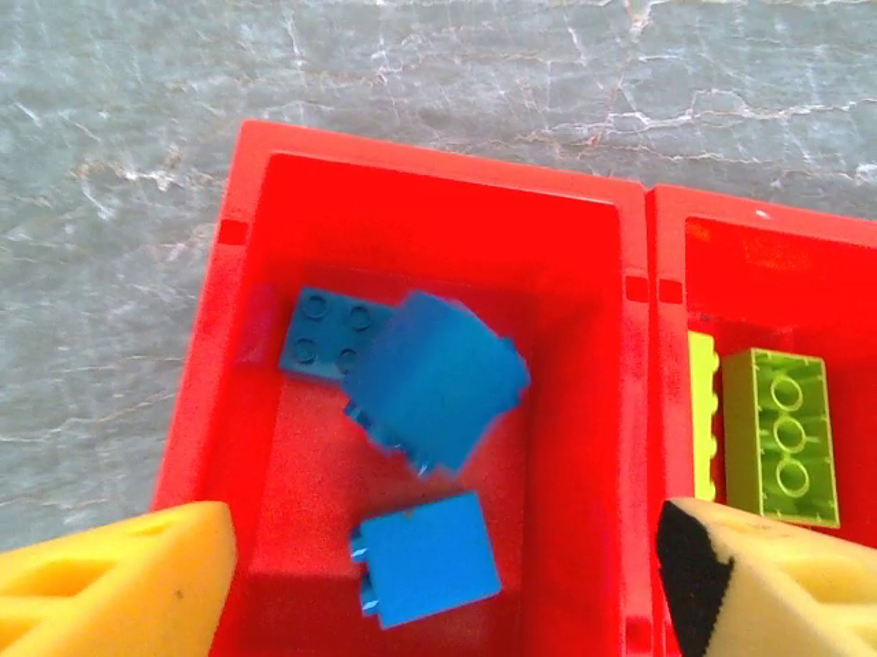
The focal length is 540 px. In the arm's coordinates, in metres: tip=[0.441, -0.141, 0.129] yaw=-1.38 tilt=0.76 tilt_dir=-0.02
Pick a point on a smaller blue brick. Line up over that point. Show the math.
Smaller blue brick: pixel (333, 327)
Where the gripper would land: (394, 511)
Gap right in the picture ≈ -0.022 m
Gap up in the picture ≈ 0.062 m
Picture right, in the arm's axes = (cos(yaw), sin(yaw)) = (cos(-1.38), sin(-1.38)) = (0.190, -0.982)
Picture up, in the arm's axes = (-sin(yaw), cos(yaw)) = (0.982, 0.190)
Move = gap right * picture right + gap up * picture up = -0.022 * (0.190, -0.982) + 0.062 * (0.982, 0.190) = (0.057, 0.033) m
Target = tip + move = (0.441, -0.141) + (0.057, 0.033) = (0.498, -0.108) m
Distance to move = sqrt(0.057^2 + 0.033^2) = 0.066 m
Lined up before moving (within 0.02 m)? 0.066 >= 0.02, so no
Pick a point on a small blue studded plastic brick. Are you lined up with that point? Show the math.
Small blue studded plastic brick: pixel (428, 555)
Where the gripper would land: (394, 511)
Gap right in the picture ≈ 0.010 m
Gap up in the picture ≈ -0.013 m
Picture right, in the arm's axes = (cos(yaw), sin(yaw)) = (cos(-1.38), sin(-1.38)) = (0.190, -0.982)
Picture up, in the arm's axes = (-sin(yaw), cos(yaw)) = (0.982, 0.190)
Move = gap right * picture right + gap up * picture up = 0.010 * (0.190, -0.982) + (-0.013) * (0.982, 0.190) = (-0.011, -0.012) m
Target = tip + move = (0.441, -0.141) + (-0.011, -0.012) = (0.430, -0.153) m
Distance to move = sqrt((-0.011)^2 + (-0.012)^2) = 0.016 m
Lined up (within 0.02 m)? 0.016 < 0.02, so yes
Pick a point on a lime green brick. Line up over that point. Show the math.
Lime green brick: pixel (777, 423)
Where the gripper would land: (394, 511)
Gap right in the picture ≈ 0.146 m
Gap up in the picture ≈ 0.028 m
Picture right, in the arm's axes = (cos(yaw), sin(yaw)) = (cos(-1.38), sin(-1.38)) = (0.190, -0.982)
Picture up, in the arm's axes = (-sin(yaw), cos(yaw)) = (0.982, 0.190)
Move = gap right * picture right + gap up * picture up = 0.146 * (0.190, -0.982) + 0.028 * (0.982, 0.190) = (0.055, -0.138) m
Target = tip + move = (0.441, -0.141) + (0.055, -0.138) = (0.496, -0.279) m
Distance to move = sqrt(0.055^2 + (-0.138)^2) = 0.149 m
Lined up before moving (within 0.02 m)? 0.149 >= 0.02, so no
